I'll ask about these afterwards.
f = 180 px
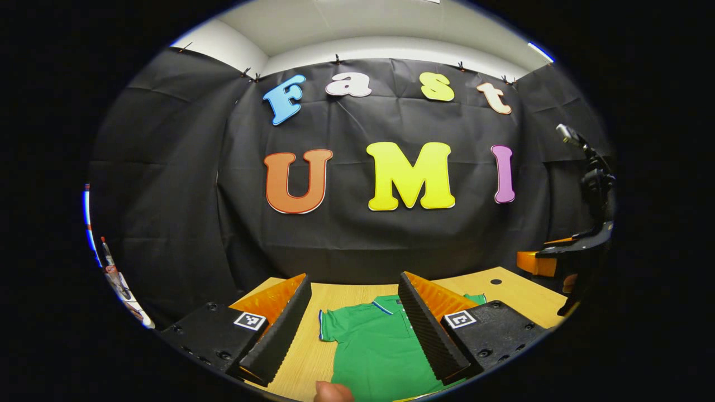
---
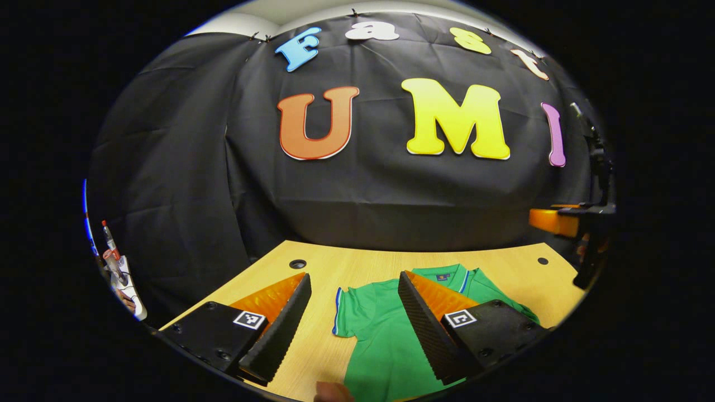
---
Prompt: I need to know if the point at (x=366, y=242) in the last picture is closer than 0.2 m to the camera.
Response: No.

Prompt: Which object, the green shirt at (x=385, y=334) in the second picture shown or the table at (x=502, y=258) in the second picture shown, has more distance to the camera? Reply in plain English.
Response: Between the green shirt at (x=385, y=334) in the second picture shown and the table at (x=502, y=258) in the second picture shown, the object deeper in the scene is the table.

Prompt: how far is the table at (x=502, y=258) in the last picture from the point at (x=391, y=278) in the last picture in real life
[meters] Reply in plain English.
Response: Going straight from the point at (x=391, y=278) in the last picture to the table at (x=502, y=258) in the last picture covers 0.362 m.

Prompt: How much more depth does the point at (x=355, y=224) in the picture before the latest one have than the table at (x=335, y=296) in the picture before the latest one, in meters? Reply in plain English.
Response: From the viewpoint, the point at (x=355, y=224) in the picture before the latest one is farther than the table at (x=335, y=296) in the picture before the latest one by approximately 0.111 m.

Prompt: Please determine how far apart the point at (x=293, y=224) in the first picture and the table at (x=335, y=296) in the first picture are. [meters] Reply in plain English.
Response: Between the point at (x=293, y=224) in the first picture and the table at (x=335, y=296) in the first picture, the distance is 0.341 m.

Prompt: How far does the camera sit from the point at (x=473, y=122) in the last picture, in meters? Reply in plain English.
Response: The estimated depth of the point at (x=473, y=122) in the last picture from the camera is 0.390 m.

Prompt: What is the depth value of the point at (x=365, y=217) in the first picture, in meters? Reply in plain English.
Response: The depth at the point at (x=365, y=217) in the first picture is 0.638 m.

